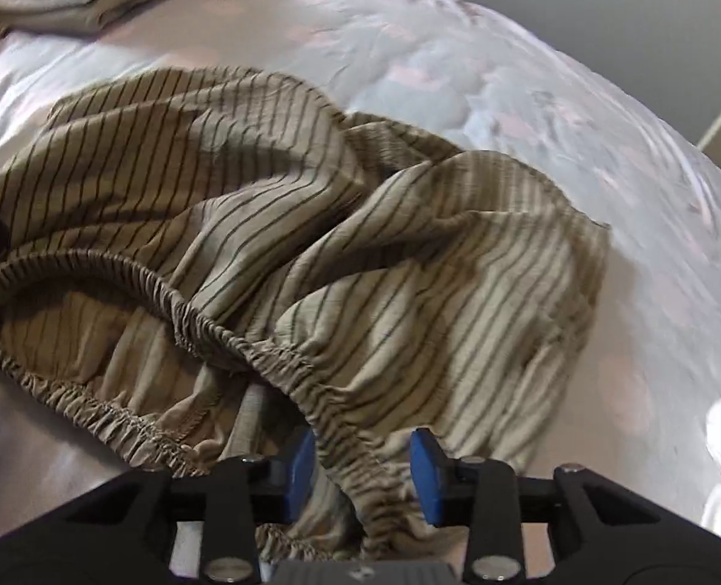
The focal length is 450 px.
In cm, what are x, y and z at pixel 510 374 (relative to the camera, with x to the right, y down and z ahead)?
(8.7, 4.7, 25.3)

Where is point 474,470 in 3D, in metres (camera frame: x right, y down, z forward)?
(0.025, 0.038, 0.090)

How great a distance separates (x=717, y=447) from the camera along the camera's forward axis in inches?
11.48

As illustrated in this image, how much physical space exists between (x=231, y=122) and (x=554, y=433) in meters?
0.30

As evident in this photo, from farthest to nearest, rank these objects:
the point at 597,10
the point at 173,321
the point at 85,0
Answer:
the point at 597,10 > the point at 85,0 > the point at 173,321

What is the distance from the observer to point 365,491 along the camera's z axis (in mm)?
188

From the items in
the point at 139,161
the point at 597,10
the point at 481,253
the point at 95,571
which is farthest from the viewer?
the point at 597,10

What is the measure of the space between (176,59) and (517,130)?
41.3 centimetres

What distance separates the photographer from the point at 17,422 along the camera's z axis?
0.18 m

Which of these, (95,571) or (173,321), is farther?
(173,321)

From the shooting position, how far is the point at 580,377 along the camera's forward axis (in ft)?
1.00

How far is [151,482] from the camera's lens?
0.251 feet

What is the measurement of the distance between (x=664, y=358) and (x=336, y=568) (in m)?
0.41

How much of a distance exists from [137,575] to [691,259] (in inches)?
25.63

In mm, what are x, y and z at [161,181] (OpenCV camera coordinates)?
(-128, -74, 268)

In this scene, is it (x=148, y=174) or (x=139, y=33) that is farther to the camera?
(x=139, y=33)

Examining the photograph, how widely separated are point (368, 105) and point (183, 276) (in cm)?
30.6

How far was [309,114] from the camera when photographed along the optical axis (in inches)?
12.04

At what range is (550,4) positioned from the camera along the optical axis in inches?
55.95

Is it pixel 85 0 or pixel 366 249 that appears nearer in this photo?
pixel 366 249

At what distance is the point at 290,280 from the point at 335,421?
0.08m

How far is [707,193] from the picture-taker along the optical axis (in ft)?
2.30

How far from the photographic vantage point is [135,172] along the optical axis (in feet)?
0.85
